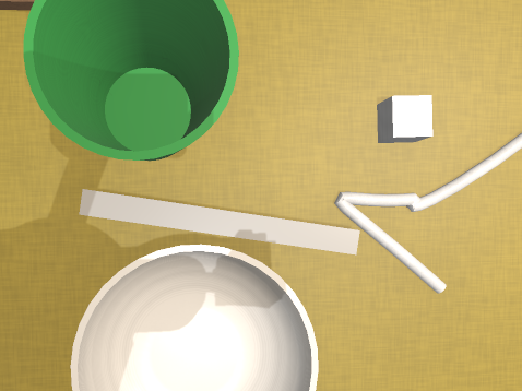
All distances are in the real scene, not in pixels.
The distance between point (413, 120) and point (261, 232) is 9 cm.
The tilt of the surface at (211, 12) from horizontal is 83 degrees.
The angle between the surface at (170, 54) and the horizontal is 84 degrees.
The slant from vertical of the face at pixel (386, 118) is 0 degrees.
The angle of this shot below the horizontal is 81 degrees.
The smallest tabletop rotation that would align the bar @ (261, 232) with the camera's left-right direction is 8 degrees.
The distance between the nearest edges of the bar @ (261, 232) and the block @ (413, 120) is 5 cm.
